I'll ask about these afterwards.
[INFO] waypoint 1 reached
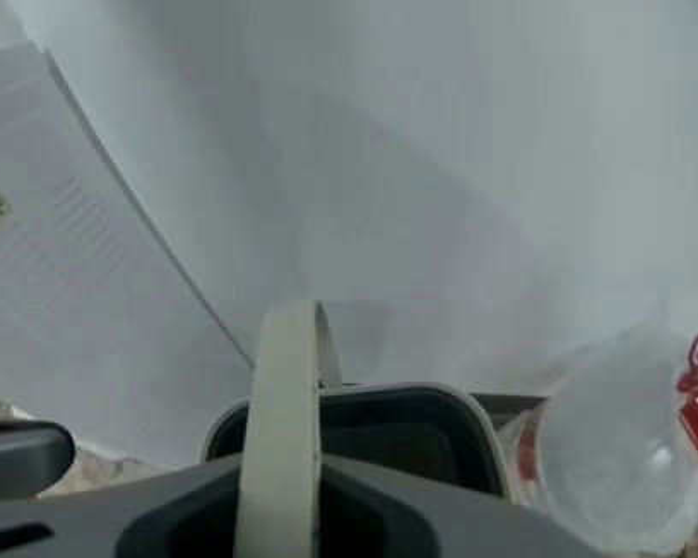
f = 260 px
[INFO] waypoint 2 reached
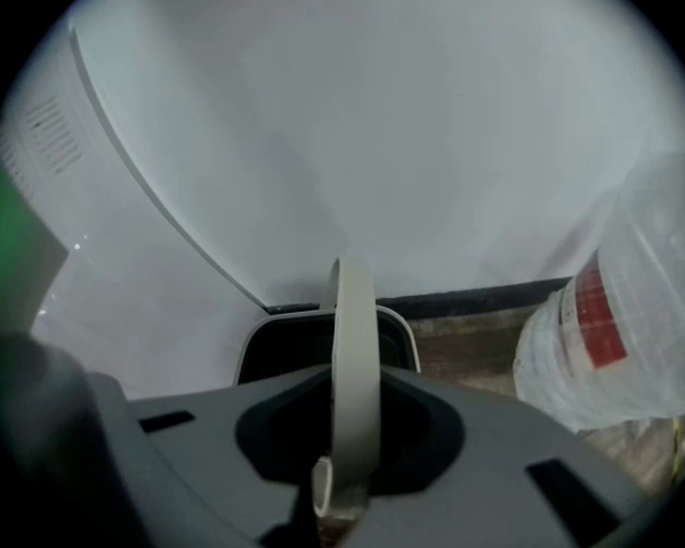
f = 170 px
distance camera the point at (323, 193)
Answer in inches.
I'd say 7 inches.

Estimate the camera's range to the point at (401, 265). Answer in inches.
10 inches or so.

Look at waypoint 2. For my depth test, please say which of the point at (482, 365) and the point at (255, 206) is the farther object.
Looks like the point at (482, 365).

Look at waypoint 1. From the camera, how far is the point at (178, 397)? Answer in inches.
Roughly 13 inches.

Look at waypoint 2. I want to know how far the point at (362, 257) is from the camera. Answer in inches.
It's about 10 inches away.

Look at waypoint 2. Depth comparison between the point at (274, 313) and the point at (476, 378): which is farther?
The point at (274, 313) is deeper.

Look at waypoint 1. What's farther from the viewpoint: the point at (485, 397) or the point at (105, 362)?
The point at (485, 397) lies farther out.

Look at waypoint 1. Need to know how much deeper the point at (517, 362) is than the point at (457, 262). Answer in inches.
Depth difference is 5 inches.

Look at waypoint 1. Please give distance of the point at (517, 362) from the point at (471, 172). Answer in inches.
Around 14 inches.

